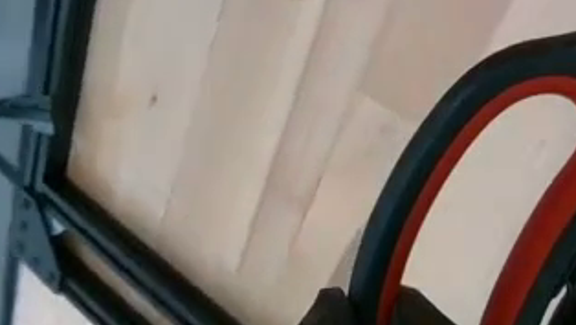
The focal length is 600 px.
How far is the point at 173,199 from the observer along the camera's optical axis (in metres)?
0.382

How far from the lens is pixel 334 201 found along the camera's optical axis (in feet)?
1.021

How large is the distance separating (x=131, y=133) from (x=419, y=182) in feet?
1.071

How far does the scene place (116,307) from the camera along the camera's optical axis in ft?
1.361

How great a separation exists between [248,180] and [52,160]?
6.64 inches

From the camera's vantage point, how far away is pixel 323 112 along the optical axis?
306 millimetres

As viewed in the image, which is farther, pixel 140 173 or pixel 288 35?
pixel 140 173

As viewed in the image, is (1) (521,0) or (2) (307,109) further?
(2) (307,109)

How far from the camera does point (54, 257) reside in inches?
17.11

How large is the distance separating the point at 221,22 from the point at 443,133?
0.856ft

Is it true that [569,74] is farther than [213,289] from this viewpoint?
No

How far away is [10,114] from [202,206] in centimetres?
15.3

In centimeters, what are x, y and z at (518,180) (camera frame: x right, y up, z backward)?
(9.9, -0.8, -25.5)

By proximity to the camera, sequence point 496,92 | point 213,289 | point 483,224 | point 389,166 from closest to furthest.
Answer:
point 496,92 < point 483,224 < point 389,166 < point 213,289

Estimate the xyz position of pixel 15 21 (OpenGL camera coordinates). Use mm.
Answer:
(-845, 436, -1885)

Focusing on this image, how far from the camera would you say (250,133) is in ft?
1.105

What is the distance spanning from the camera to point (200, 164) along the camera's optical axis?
36.2 centimetres

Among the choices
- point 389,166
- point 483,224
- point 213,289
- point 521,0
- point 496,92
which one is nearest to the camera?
point 496,92

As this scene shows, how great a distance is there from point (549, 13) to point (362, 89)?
89 mm

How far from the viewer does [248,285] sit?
358 millimetres

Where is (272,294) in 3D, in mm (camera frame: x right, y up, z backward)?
(-9, -78, -347)

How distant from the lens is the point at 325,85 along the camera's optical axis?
303 mm

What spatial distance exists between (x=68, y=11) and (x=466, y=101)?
346 mm
